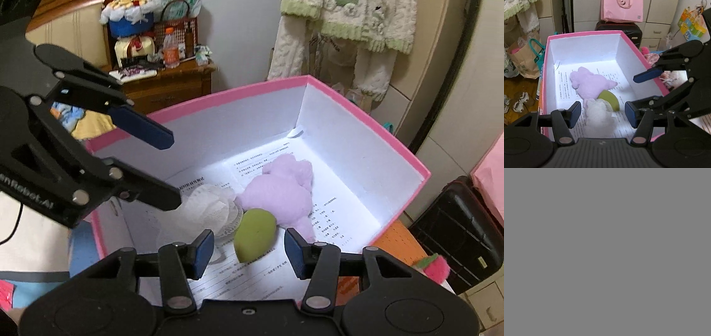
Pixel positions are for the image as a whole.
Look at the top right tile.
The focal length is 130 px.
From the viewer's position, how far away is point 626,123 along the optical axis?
27.2cm

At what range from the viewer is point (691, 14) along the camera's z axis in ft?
2.439

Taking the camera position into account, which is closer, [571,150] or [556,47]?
[571,150]

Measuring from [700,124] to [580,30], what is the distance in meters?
1.045

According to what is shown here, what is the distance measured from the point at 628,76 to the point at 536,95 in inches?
38.38

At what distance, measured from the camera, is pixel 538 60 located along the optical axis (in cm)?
81.7

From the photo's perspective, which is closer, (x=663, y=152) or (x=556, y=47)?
(x=663, y=152)

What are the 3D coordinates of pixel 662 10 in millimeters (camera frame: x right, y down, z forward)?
(549, -706, 996)

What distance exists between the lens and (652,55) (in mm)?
332

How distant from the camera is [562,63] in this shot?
353 mm

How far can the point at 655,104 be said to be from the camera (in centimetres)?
15.6

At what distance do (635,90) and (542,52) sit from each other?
0.879m

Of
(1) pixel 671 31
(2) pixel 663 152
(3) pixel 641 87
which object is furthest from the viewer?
(1) pixel 671 31

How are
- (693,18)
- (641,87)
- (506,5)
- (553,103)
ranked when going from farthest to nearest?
(693,18) → (506,5) → (641,87) → (553,103)

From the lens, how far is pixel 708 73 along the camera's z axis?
0.399 feet

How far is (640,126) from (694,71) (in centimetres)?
12.1

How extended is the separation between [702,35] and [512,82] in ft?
6.074

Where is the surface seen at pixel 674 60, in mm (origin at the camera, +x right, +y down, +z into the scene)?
(106, -36, 177)

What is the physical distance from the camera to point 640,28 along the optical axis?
1.117 meters

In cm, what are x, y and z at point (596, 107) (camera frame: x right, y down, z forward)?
(-2.0, 4.3, 22.9)

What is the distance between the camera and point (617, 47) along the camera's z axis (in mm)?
367

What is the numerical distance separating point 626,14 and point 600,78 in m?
0.739

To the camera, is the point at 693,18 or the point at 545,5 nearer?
the point at 693,18
